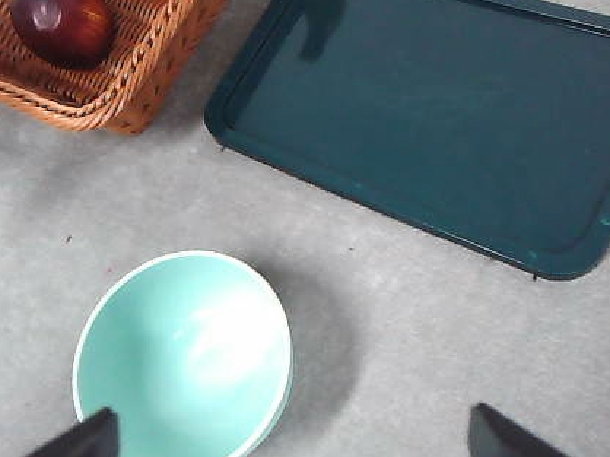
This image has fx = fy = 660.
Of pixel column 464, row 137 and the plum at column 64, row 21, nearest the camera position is pixel column 464, row 137.
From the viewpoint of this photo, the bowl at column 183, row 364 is 39 cm away.
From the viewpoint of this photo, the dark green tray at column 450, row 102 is 41 cm away.
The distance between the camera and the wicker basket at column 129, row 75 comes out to 41 cm.
